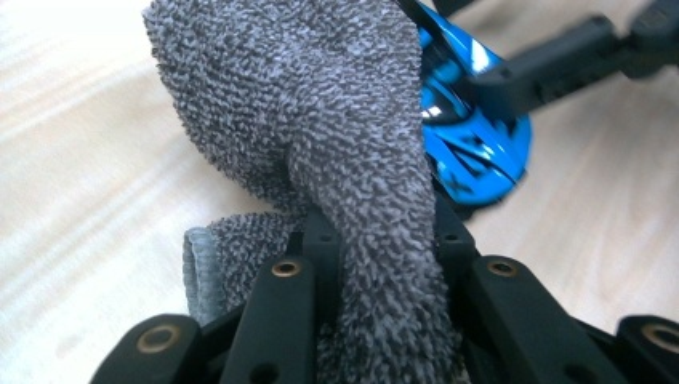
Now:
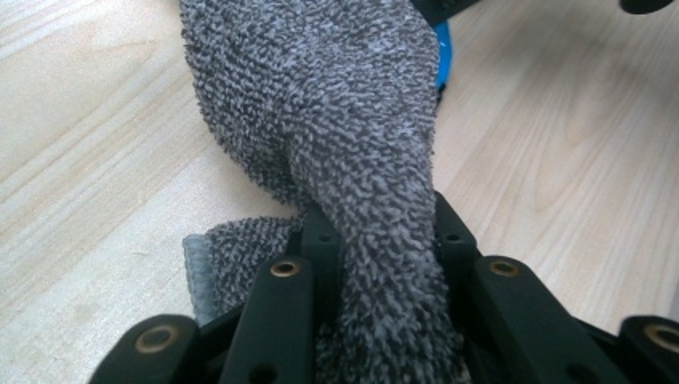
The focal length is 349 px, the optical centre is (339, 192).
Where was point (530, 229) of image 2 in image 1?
[595, 316]
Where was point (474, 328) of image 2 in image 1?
on the gripper
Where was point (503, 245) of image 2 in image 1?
hidden
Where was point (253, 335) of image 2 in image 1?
on the gripper
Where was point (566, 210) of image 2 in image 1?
[633, 295]
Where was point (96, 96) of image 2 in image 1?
[144, 157]
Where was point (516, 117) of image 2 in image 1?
[577, 186]
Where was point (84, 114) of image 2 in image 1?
[130, 176]
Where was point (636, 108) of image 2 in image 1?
out of view
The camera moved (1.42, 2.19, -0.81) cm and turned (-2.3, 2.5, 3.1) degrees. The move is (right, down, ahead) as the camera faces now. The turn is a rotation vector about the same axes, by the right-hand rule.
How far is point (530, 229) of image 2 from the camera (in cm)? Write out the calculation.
Same point in image 1: (595, 316)
Lens distortion: small
With the camera's turn undone = (595, 316) rotated by (2.3, -2.5, -3.1) degrees = (575, 284)
Disparity in y = 284 − 229 = 55 px
Pixels from centre = 284 − 192 = 92 px
Depth = (focal length × move down − pixels from centre × move ahead) / disparity = (349 × 2.19 − 92 × (-0.81)) / 55 = (764.31 − (-74.52)) / 55 = 838.83 / 55 = 15.3 cm
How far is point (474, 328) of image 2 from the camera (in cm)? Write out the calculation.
Same point in image 1: it moves with the camera, so can't triangulate
Depth by eye ≈ 6.7 cm
